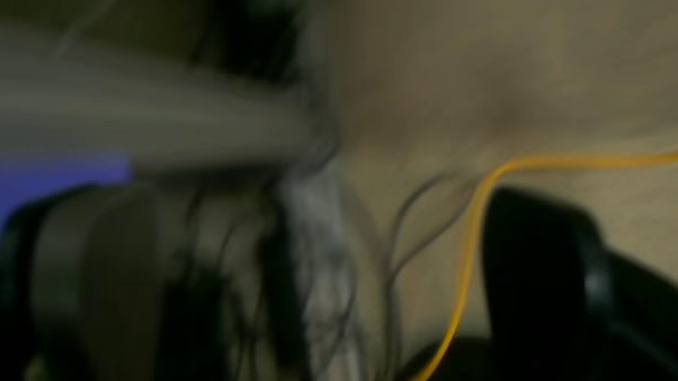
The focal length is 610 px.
**Question:** What's the depth of point (358, 108) in this frame?
**Answer:** Approx. 767 millimetres.

**Question:** Work out how far point (418, 191) is from the camera's viewpoint.
**Answer:** Approx. 763 millimetres.

**Question:** how far away is point (432, 64) from the camera in this shot
**Answer:** Approx. 745 millimetres.

**Question:** I need to know which is nearer the camera, point (40, 19) or point (669, 233).
**Answer:** Point (669, 233).

